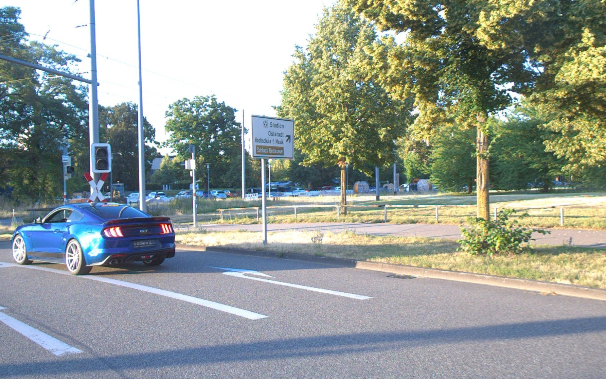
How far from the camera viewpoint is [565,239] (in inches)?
549

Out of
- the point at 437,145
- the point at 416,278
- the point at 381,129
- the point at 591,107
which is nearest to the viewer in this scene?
the point at 416,278

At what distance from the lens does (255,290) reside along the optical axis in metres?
8.66

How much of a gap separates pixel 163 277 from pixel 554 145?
45.1 feet

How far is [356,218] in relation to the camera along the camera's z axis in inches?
906

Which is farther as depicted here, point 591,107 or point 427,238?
point 427,238

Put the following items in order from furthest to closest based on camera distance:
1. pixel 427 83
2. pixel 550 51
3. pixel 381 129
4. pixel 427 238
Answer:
1. pixel 381 129
2. pixel 427 238
3. pixel 427 83
4. pixel 550 51

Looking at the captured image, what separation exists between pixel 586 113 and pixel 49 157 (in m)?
42.7

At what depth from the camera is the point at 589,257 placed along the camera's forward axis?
10.9 metres

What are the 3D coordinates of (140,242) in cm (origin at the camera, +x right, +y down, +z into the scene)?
(-301, 93, 1022)

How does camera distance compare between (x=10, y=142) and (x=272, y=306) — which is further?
(x=10, y=142)

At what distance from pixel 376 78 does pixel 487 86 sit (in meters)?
2.77

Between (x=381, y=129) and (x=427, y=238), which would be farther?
(x=381, y=129)

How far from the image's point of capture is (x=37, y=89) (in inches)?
1587

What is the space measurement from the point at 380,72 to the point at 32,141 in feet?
120

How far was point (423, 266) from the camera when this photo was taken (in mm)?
10329

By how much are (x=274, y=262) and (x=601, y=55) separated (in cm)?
751

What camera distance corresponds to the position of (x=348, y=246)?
14447 mm

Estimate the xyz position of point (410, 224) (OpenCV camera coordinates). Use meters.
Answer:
(3.92, 1.21, 19.91)

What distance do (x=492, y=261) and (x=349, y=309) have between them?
4767mm

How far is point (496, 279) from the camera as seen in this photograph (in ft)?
29.9

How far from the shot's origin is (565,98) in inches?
458

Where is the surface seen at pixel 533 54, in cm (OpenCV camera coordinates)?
(486, -272, 1148)
